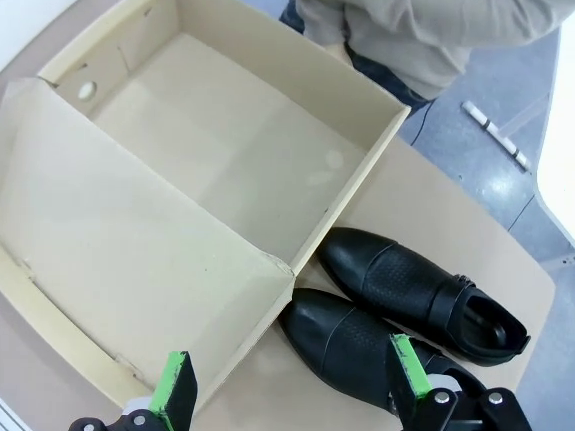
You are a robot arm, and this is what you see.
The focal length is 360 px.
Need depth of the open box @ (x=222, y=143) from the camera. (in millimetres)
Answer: It's about 437mm away.
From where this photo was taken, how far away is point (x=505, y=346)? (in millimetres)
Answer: Point (x=505, y=346) sits about 352mm away.
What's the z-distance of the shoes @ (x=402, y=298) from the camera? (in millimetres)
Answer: Somewhere near 356mm.
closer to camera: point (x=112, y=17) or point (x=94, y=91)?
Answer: Point (x=112, y=17) is closest.
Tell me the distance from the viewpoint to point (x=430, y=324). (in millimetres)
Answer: Depth: 338mm.
